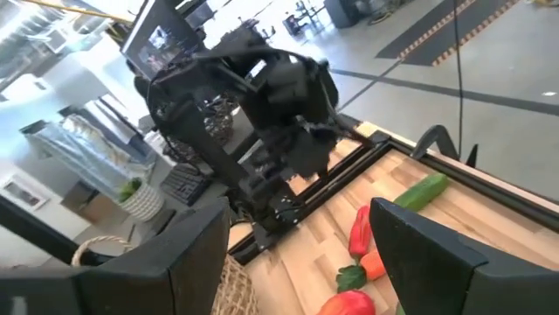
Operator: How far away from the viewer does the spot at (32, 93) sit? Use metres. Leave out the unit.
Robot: 4.34
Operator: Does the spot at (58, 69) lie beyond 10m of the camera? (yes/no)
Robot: no
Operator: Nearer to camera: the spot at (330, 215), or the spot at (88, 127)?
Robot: spot at (330, 215)
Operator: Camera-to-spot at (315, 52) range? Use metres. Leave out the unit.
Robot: 4.83
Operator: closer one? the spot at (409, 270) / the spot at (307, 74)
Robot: spot at (409, 270)
